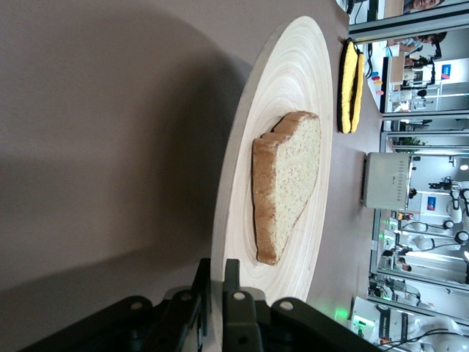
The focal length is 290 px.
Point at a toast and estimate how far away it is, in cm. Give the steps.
Position in the image: (289, 182)
Edges: (286, 114), (286, 244)
Size in pixels = 244 − 114 = 130 px
Actual size ≈ 12.1 cm
Distance from the camera = focal length × actual size ÷ size in pixels = 290 × 12.1 ÷ 130 = 27.0 cm
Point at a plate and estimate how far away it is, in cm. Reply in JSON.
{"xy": [294, 81], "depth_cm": 25.9}
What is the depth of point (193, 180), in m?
0.250
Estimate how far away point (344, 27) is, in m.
0.719
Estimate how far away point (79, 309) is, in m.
0.168
